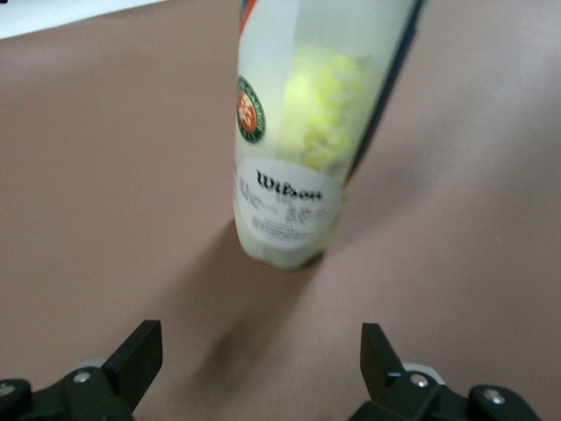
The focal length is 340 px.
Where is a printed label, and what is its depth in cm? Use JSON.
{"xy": [289, 202], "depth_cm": 17.6}
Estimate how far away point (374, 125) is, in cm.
15.3
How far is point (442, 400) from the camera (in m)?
0.097
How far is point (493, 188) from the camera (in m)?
0.320
